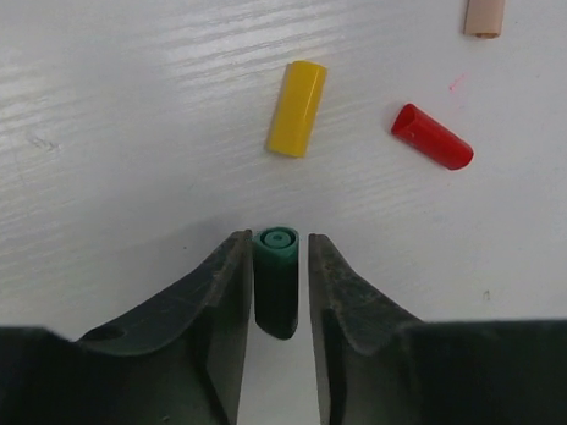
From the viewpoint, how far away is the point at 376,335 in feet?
0.236

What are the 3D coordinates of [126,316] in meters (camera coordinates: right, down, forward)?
(-0.027, 0.018, 0.085)

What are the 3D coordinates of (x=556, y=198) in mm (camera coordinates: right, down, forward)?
(116, -6, 198)

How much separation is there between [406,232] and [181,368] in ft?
0.419

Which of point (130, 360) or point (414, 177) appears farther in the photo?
point (414, 177)

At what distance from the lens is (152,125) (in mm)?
144

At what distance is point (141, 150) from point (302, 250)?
6.3 cm

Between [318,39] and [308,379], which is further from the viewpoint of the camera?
[308,379]

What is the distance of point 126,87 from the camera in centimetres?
13.9

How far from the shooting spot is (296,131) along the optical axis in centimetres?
15.1

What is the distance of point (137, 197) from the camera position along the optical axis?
0.147m

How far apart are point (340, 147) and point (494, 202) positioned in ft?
0.237

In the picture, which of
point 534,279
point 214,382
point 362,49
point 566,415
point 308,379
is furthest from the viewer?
point 534,279

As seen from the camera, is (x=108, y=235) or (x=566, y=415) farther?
(x=108, y=235)

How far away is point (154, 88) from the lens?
0.463ft

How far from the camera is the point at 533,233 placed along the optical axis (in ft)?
0.652

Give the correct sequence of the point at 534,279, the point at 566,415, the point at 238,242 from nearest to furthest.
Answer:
the point at 566,415 → the point at 238,242 → the point at 534,279

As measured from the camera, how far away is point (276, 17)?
14.7cm

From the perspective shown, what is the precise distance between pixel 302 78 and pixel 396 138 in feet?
0.141

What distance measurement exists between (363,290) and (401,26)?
0.105 m

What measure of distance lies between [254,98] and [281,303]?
64 millimetres

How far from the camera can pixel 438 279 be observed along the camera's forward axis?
18.9 centimetres

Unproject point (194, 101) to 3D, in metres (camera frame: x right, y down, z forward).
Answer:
(-0.027, -0.034, 0.145)
